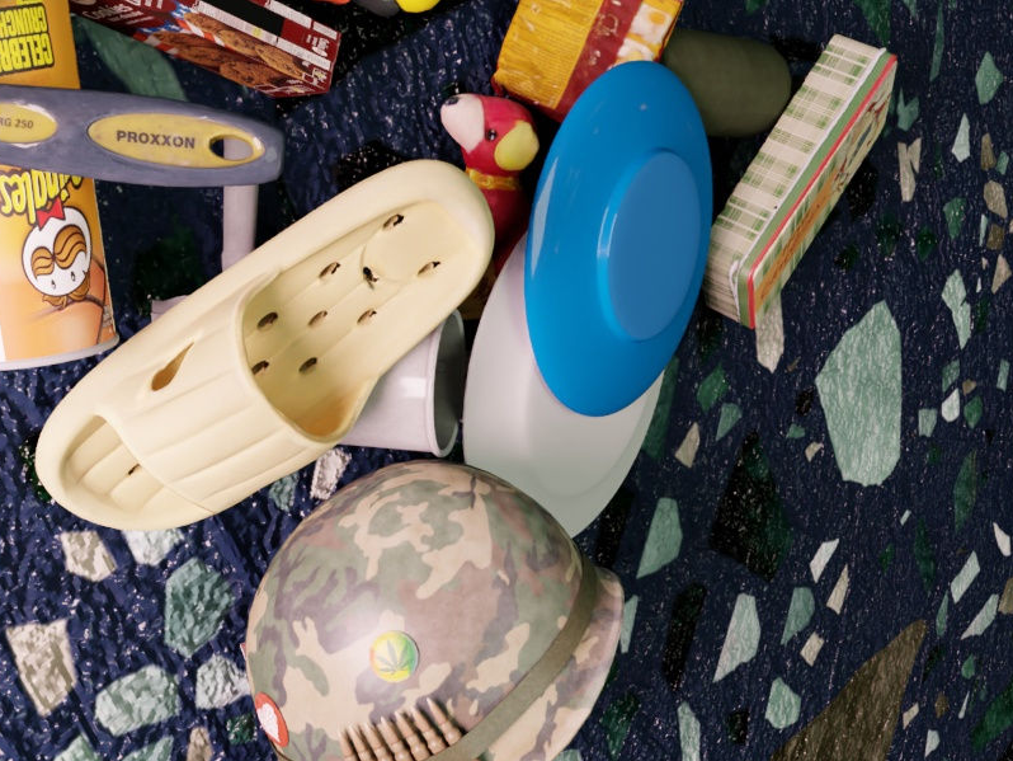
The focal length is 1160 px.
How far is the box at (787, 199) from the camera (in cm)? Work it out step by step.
Edge pixels: (877, 48), (713, 310)
True size ~ 23.2 cm
Apparent size = sqrt((877 - 713)**2 + (310 - 48)**2) = 309 px
Depth = focal length * true size / apparent size = 1160 * 23.2 / 309 = 87.1 cm
